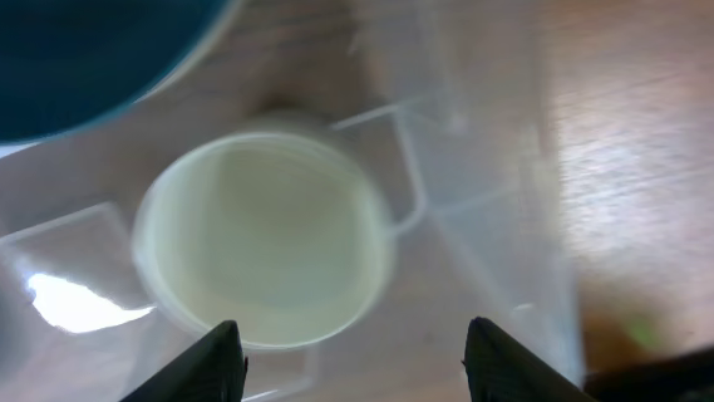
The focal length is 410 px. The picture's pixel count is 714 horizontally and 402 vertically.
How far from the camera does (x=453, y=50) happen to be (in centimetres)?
21.5

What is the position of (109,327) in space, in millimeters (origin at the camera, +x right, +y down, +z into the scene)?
(-163, 83, 267)

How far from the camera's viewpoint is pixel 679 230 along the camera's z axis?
27.6cm

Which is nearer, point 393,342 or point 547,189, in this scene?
point 547,189

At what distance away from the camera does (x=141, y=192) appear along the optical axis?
0.23 meters

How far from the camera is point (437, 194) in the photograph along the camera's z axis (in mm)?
248

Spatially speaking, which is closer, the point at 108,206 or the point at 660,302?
the point at 108,206

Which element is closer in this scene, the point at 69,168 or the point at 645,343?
the point at 69,168

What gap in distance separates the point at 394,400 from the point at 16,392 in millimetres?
268

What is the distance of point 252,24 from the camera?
0.20 m

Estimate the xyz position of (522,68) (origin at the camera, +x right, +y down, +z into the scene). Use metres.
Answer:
(0.091, -0.073, 0.222)

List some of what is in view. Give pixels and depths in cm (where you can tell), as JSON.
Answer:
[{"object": "cup", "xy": [264, 241]}, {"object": "blue bowl", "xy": [69, 45], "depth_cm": 16.6}]

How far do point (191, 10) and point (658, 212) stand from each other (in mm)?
298

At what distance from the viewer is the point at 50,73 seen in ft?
0.52

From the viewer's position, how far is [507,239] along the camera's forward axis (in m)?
0.27

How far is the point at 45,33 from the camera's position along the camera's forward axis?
0.17 m

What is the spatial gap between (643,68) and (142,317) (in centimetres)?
34.1

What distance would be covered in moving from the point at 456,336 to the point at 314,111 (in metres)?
0.19
